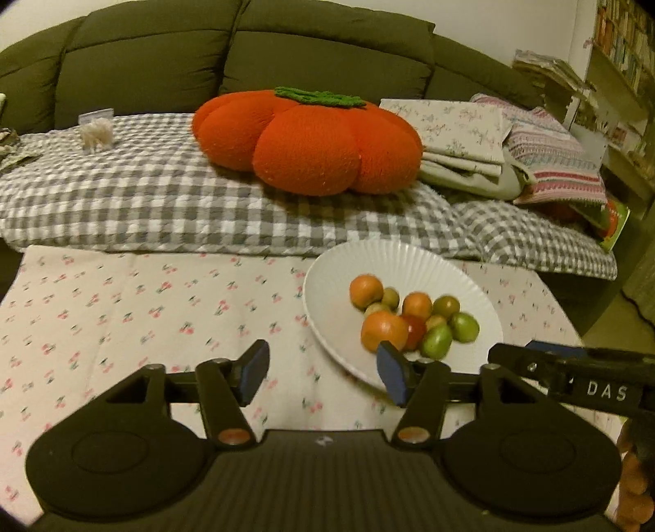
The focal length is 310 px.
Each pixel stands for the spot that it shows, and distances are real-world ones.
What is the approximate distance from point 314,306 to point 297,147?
0.598 feet

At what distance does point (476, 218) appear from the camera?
0.527 meters

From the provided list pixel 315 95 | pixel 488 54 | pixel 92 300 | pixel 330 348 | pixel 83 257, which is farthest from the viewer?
pixel 488 54

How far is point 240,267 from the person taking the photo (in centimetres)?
34.6

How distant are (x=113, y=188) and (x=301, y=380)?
33.5cm

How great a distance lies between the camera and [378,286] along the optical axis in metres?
0.304

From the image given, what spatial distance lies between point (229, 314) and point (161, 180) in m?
0.212

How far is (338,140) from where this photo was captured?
342mm

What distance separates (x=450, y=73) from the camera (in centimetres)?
74.7

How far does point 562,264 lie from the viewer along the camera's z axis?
49.4 cm

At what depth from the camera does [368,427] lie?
22.7 cm

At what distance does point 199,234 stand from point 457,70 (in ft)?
3.053

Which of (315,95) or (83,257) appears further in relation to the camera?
(315,95)

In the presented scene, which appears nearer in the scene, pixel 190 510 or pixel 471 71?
pixel 190 510

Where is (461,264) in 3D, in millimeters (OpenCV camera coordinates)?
(195, -15, 402)

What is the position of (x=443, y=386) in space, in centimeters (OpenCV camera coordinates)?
(3.6, 3.4, 8.3)

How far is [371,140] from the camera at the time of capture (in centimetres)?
36.2

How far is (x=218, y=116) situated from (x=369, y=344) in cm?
32.8

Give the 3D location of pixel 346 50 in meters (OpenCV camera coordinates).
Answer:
(0.063, -0.625, 0.682)

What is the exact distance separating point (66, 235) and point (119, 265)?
0.337 feet

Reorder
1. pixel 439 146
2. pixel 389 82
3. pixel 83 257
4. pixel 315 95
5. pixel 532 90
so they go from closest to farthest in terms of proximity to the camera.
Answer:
pixel 83 257
pixel 315 95
pixel 439 146
pixel 389 82
pixel 532 90

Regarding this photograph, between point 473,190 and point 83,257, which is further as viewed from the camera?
point 473,190

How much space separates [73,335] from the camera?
224 mm
